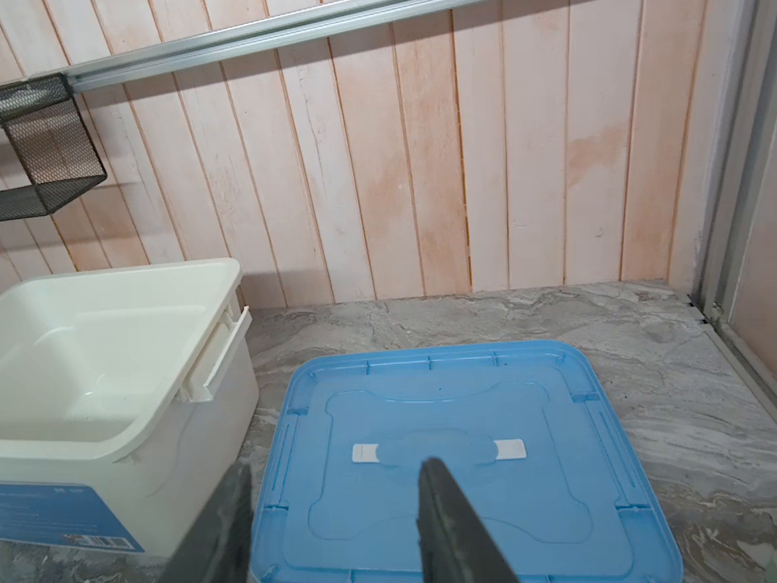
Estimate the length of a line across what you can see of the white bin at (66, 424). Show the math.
True span ≈ 28.9 cm
Edges: (29, 281), (55, 544)
Apparent span = sqrt((55 - 29)^2 + (544 - 281)^2) = 264 px
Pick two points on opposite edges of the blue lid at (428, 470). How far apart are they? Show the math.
True span ≈ 34.0 cm
Edges: (267, 465), (647, 479)
Apparent span = sqrt((647 - 267)^2 + (479 - 465)^2) = 380 px
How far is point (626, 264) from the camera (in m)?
0.573
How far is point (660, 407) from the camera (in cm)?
42.5
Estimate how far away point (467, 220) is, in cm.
58.8
